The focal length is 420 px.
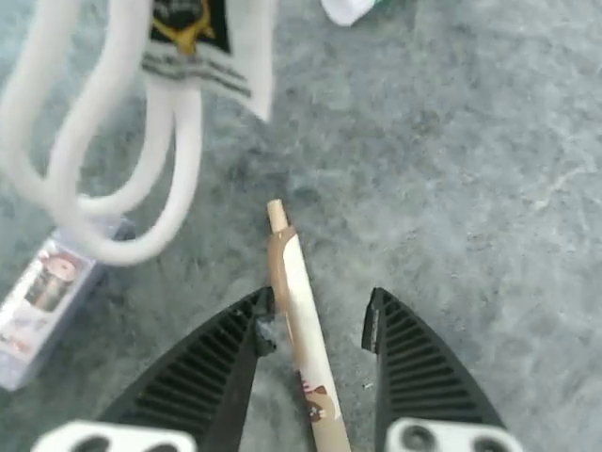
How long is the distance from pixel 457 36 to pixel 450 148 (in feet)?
0.17

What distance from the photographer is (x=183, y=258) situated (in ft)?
0.50

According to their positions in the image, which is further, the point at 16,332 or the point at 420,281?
the point at 420,281

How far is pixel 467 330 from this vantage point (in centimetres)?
16.6

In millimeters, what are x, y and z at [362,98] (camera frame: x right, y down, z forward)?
(22, -53, 177)

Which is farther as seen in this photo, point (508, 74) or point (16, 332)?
point (508, 74)

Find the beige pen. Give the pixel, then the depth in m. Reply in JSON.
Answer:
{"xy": [294, 282], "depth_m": 0.152}

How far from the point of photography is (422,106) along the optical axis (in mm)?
181

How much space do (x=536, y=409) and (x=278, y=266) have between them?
4.53 inches

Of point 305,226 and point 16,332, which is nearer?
point 16,332

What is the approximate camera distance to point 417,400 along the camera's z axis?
3.37 inches

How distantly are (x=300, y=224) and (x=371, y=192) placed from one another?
0.104 ft

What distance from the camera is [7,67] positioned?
0.15 metres

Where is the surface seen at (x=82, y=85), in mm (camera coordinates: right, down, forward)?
(-84, -52, 158)

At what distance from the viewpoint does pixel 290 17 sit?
0.18 metres

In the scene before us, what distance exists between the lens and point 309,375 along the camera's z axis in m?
0.15

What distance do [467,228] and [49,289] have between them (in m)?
0.15

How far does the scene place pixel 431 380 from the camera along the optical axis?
91mm
